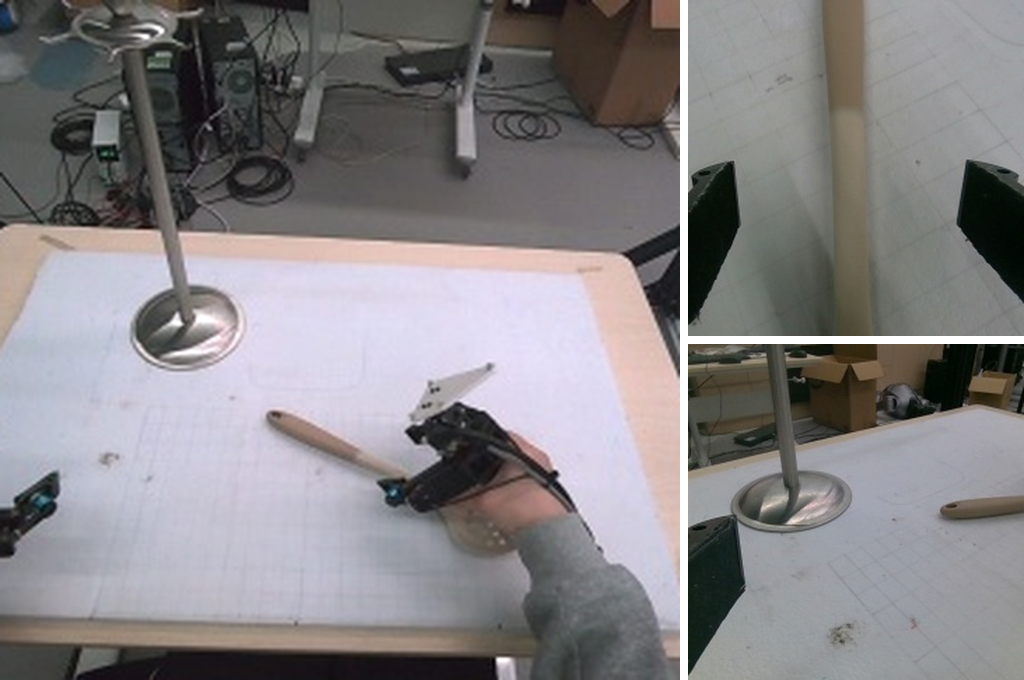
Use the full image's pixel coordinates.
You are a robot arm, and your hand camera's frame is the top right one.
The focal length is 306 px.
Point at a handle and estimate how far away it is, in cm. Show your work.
Pixel: (849, 140)
Opposite edges: (833, 168), (866, 167)
Apparent span = sqrt((866 - 833)^2 + (168 - 167)^2) = 33 px
Actual span: about 1.6 cm
Distance = focal length * actual span / apparent span = 306 * 1.6 / 33 = 14.8 cm
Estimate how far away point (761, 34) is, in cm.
18.0
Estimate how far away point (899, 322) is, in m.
0.12
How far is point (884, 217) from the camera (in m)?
0.14
